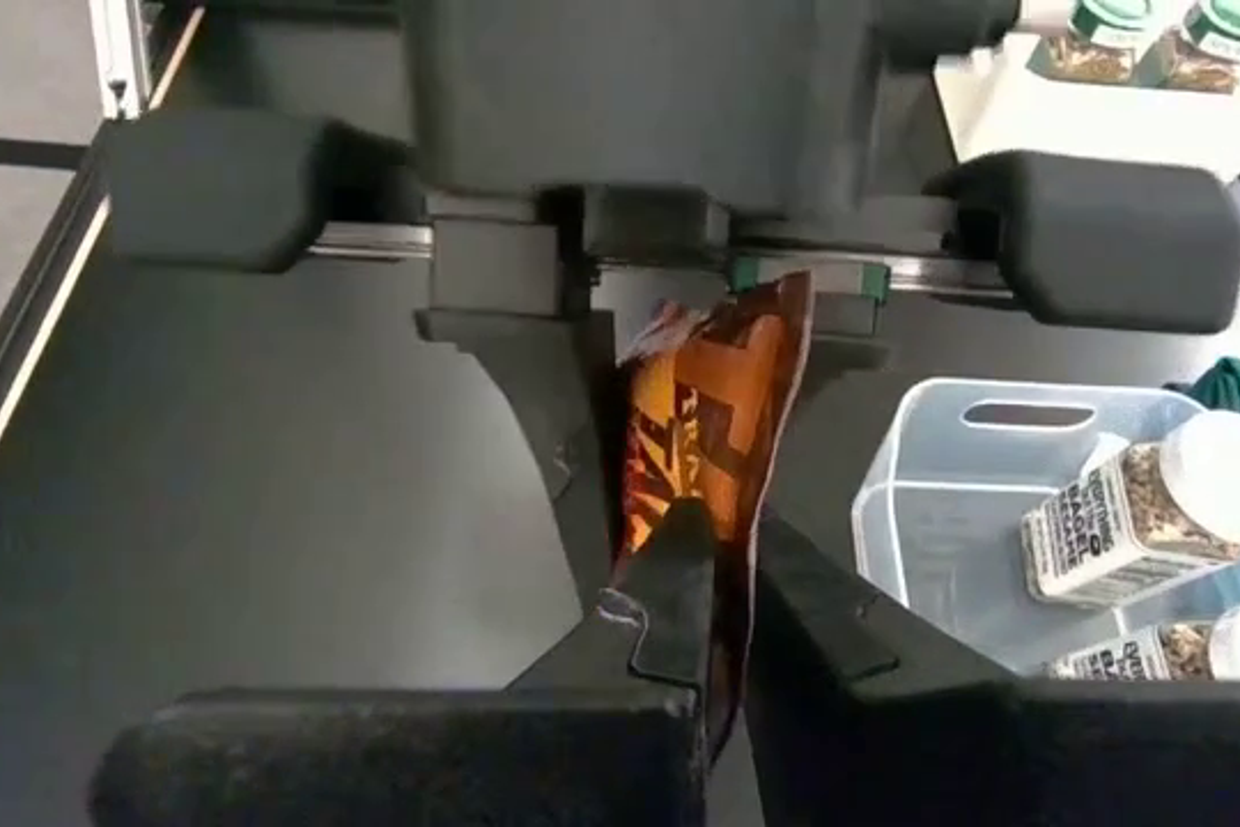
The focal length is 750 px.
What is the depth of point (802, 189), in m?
0.072
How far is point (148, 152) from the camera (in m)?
0.120
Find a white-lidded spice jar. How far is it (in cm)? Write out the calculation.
Position in the image: (1172, 508)
Endpoints: (1127, 448), (1190, 578)
Apparent size = sqrt((1190 - 1127)^2 + (578 - 448)^2) = 144 px
Actual size ≈ 5.4 cm
Depth = focal length * actual size / apparent size = 750 * 5.4 / 144 = 28.1 cm
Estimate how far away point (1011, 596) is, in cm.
33.8
